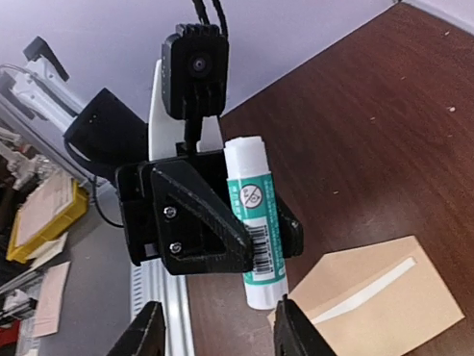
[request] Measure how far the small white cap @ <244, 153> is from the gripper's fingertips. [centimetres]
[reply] Estimated at 6.7 centimetres.
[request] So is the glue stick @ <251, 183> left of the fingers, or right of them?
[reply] Right, judging by the image.
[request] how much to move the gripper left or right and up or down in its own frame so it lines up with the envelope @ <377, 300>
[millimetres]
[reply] You'd move 194 millimetres right and 219 millimetres down.
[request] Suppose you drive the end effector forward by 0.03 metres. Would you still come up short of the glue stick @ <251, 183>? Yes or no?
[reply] Yes.
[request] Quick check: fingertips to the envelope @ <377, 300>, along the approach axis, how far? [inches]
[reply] Something like 6.4 inches.
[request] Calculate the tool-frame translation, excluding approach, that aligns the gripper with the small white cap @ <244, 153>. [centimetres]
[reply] Go 1.1 centimetres right and 2.8 centimetres up.
